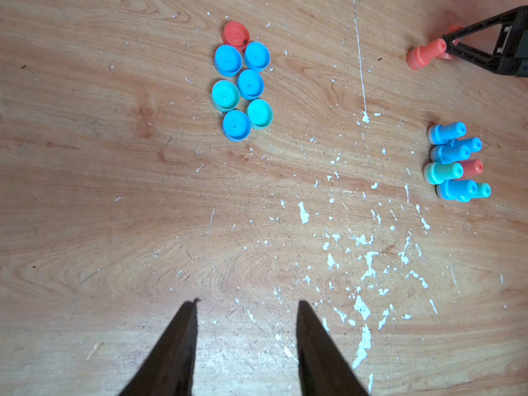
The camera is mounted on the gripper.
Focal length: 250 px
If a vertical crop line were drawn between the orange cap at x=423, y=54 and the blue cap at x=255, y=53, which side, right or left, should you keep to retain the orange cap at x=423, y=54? Right
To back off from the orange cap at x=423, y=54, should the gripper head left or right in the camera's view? Left
